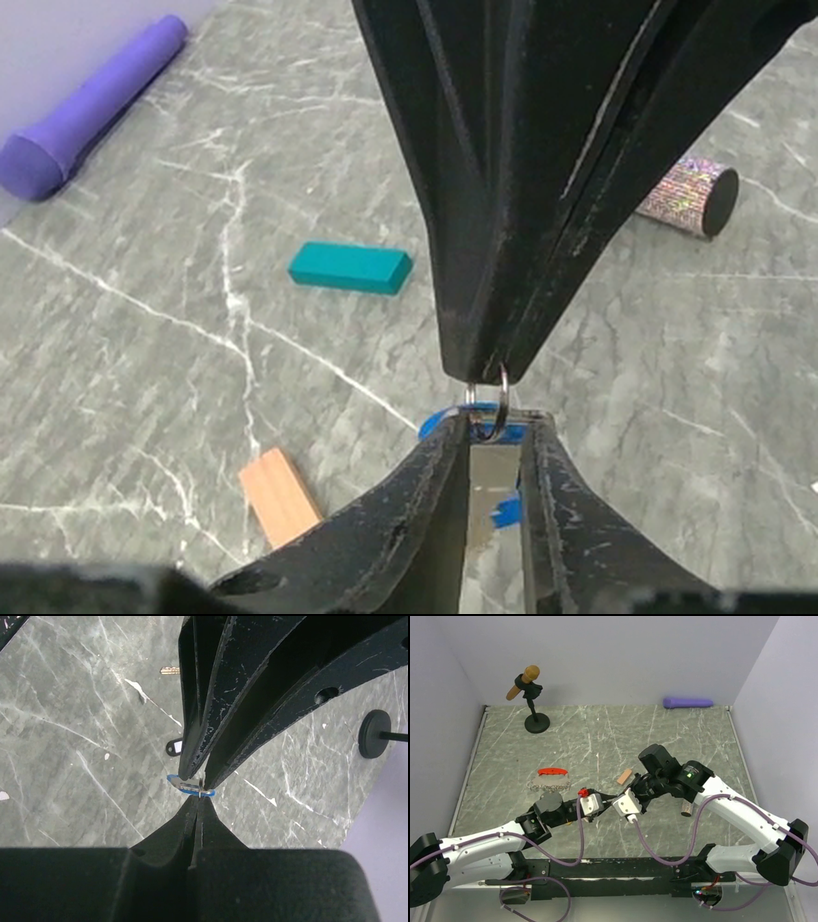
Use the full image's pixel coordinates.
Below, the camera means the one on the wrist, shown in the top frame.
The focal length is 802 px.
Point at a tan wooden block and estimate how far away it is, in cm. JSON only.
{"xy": [282, 495], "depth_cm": 38.5}
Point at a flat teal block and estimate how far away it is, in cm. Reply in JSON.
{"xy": [350, 268], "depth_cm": 48.0}
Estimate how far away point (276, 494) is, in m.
0.39
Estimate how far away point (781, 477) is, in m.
0.34
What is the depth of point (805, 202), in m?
0.44
